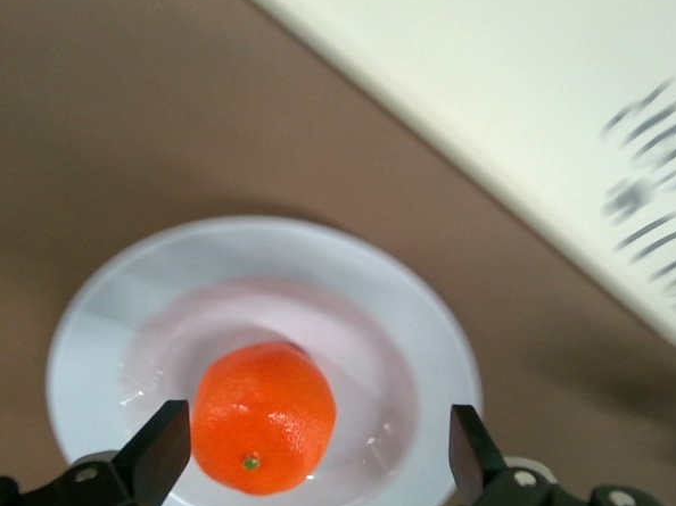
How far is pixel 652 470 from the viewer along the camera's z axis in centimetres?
26.5

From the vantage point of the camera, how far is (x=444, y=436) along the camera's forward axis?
0.227 metres

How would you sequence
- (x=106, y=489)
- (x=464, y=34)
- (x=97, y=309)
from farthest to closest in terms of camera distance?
(x=97, y=309)
(x=464, y=34)
(x=106, y=489)

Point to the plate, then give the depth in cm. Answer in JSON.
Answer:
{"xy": [423, 325], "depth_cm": 21.1}

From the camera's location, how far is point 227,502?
0.263 meters

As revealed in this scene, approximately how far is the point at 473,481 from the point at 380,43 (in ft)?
0.560

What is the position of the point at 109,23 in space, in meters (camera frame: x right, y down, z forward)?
(-0.099, -0.100, 0.195)

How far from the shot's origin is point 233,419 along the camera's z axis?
192 millimetres

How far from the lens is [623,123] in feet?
0.655

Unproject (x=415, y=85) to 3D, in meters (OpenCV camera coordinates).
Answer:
(0.035, -0.074, 0.196)

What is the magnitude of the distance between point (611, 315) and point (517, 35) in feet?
0.500

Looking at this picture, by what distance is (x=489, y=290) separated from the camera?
23.1 cm

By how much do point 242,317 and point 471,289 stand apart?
0.120 meters

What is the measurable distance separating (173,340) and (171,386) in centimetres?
2.9

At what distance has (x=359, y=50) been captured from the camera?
0.192m

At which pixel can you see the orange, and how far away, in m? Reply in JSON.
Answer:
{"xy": [263, 417], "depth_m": 0.192}

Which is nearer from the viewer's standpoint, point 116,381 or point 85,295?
point 85,295

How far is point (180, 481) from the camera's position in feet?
0.846

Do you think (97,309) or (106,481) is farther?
(97,309)
